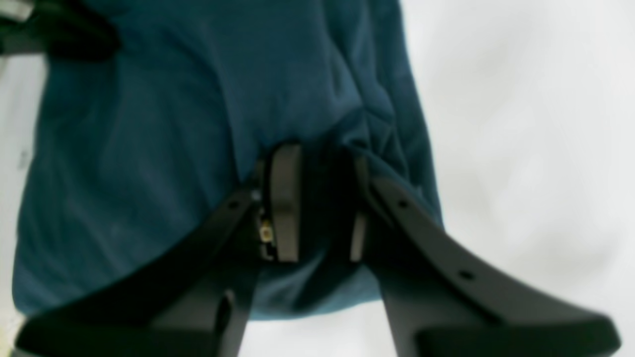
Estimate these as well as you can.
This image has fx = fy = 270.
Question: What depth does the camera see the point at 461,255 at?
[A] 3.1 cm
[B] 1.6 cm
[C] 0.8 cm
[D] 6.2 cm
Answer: [D]

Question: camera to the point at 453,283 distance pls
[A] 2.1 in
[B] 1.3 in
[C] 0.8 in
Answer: [A]

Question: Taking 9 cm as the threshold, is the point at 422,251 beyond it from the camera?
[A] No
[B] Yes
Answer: [A]

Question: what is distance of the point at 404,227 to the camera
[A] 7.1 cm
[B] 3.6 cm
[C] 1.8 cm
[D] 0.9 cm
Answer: [A]

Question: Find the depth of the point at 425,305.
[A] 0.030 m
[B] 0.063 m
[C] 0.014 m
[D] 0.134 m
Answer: [B]

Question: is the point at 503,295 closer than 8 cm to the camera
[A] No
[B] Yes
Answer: [B]

